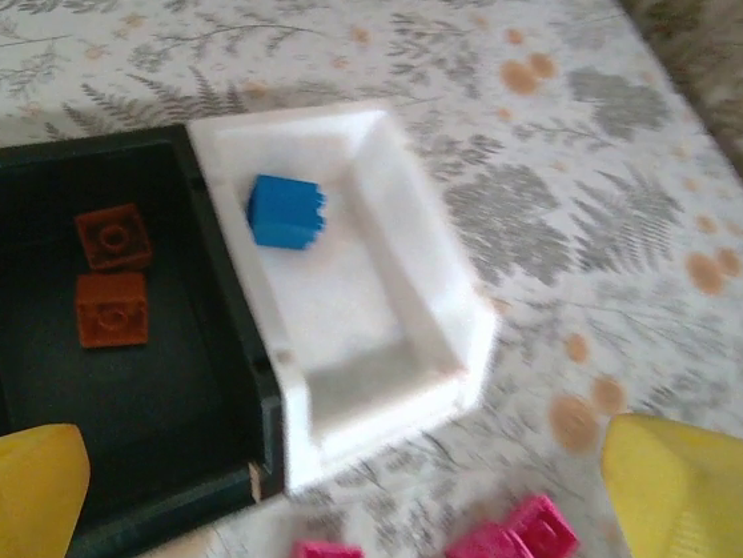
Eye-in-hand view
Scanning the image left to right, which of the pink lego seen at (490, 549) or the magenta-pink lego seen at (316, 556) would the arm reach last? The pink lego.
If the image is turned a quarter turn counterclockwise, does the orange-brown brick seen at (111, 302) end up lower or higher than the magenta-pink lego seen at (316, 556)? Lower.
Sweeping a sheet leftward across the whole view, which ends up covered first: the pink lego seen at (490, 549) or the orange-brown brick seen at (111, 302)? The pink lego.
